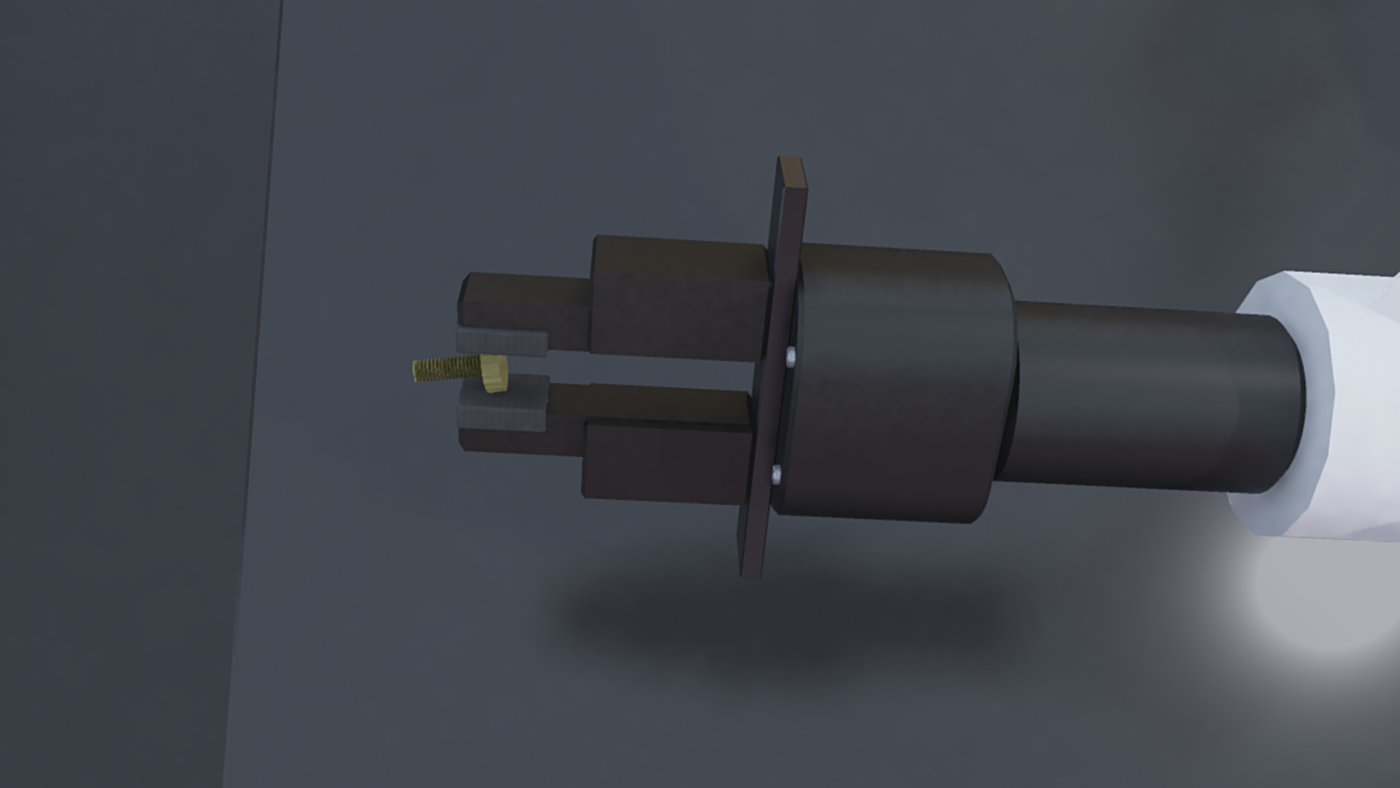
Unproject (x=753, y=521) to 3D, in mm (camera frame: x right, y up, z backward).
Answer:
(14, -34, -388)

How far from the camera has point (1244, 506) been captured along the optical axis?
15.64 inches

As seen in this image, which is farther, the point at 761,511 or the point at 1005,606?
the point at 1005,606

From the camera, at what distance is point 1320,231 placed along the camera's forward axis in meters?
0.578

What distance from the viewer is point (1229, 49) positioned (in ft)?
1.983

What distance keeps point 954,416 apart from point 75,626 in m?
1.122

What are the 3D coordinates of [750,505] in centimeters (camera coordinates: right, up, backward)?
(1.3, -2.9, -38.5)

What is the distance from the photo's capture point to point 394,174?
0.581 metres

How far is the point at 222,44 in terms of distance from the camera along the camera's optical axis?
1470mm

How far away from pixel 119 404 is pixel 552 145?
902 millimetres

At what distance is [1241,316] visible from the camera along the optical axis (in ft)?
1.236

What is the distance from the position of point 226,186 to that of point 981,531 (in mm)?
1075

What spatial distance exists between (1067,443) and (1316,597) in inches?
8.77

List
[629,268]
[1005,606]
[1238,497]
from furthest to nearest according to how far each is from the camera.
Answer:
[1005,606]
[1238,497]
[629,268]

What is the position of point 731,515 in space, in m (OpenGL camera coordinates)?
(0.012, -0.045, -0.537)

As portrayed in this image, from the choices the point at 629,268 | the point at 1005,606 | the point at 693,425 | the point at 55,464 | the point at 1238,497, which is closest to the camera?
the point at 629,268

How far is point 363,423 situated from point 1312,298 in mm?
334

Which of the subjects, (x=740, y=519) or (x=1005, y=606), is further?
(x=1005, y=606)

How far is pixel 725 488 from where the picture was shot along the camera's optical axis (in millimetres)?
382

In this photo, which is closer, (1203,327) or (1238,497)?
(1203,327)

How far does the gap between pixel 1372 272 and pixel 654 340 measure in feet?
1.145

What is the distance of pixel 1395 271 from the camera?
0.573 m

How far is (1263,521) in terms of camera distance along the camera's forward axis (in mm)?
385
